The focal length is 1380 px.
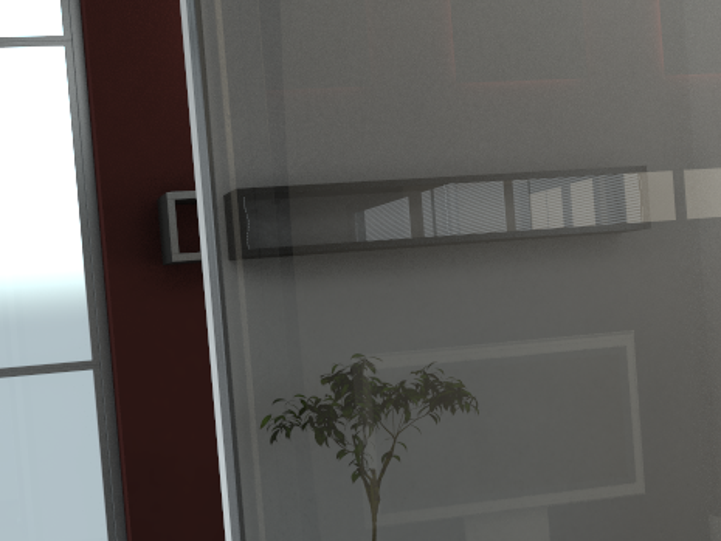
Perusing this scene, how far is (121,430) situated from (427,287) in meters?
5.28

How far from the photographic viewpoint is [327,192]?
1339mm

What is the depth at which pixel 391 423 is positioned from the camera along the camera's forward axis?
1.19 m

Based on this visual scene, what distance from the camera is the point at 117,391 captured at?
6237mm

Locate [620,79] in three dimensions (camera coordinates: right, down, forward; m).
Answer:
(0.14, -0.10, 0.75)

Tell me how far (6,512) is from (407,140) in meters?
5.52

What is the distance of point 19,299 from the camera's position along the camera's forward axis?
628cm

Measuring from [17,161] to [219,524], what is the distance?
6.24 ft

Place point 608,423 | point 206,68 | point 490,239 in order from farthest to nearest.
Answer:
1. point 206,68
2. point 490,239
3. point 608,423

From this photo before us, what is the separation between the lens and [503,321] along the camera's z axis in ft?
3.05

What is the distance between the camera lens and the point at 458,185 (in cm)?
99

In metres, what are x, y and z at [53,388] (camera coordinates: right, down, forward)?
(-1.42, 0.54, 6.30)

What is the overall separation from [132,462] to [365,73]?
5196 mm

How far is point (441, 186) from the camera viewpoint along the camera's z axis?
1.03m

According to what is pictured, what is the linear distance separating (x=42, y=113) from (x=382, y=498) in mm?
5409

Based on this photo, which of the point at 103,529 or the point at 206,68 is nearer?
the point at 206,68

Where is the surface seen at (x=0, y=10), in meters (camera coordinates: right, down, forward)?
(-1.64, -1.18, 6.33)

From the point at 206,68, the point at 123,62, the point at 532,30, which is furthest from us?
the point at 123,62

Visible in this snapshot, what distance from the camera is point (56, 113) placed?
637 centimetres

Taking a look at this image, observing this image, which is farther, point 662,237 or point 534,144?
point 534,144

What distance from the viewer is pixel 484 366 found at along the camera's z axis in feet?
3.17

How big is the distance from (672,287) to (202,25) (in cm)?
130

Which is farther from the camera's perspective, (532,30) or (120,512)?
(120,512)
